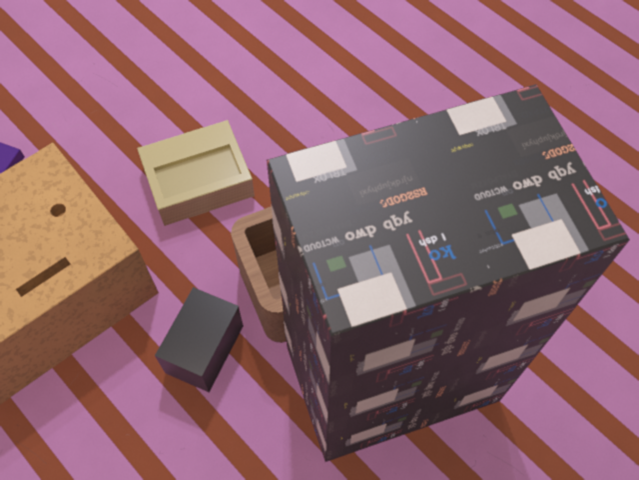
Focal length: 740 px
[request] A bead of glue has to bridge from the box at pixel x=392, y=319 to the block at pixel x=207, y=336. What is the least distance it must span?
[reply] Approx. 3.3 centimeters.
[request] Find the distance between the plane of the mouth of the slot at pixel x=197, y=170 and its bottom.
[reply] Approx. 0.5 centimeters.
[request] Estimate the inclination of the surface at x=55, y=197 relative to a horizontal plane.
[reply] Approx. 0 deg.
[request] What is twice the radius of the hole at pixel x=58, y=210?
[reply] Approx. 1.0 centimeters.
